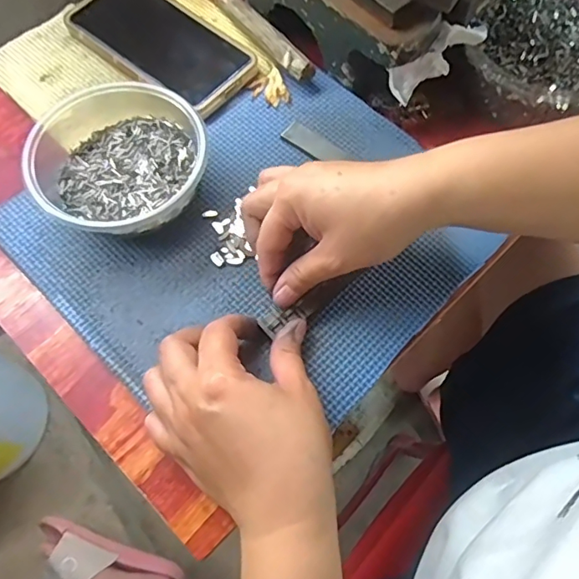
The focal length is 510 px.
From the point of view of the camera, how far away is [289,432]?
25.4 centimetres

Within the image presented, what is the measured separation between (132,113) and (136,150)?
0.03 meters

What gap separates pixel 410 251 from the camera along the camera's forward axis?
35.8 centimetres

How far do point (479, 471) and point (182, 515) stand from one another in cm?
41.9

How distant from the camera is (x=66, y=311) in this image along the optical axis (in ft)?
1.15

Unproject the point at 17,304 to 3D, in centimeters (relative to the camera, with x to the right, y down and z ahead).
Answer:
(-18.3, 1.1, 36.4)

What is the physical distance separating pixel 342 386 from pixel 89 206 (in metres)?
0.21

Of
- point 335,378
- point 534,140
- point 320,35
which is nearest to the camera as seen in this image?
point 534,140

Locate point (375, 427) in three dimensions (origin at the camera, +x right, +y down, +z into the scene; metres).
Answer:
(0.180, 0.290, 1.053)

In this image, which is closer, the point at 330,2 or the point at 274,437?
the point at 274,437

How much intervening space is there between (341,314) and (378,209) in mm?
92

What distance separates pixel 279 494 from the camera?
0.808 ft

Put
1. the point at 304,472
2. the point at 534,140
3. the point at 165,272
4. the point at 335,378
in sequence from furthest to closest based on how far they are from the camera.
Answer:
the point at 165,272
the point at 335,378
the point at 534,140
the point at 304,472

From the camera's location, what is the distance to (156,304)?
35.2 cm

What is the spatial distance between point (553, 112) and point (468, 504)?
11.82 inches

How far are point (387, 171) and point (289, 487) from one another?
0.17 meters

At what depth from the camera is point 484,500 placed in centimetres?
36.3

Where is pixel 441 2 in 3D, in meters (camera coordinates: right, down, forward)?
(0.101, -0.190, 0.339)

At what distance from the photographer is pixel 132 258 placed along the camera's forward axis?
14.41 inches

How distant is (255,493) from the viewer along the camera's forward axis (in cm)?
25.1

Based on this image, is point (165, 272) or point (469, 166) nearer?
point (469, 166)

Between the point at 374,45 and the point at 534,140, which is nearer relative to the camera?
the point at 534,140

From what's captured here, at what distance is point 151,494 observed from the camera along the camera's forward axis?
31.2 cm
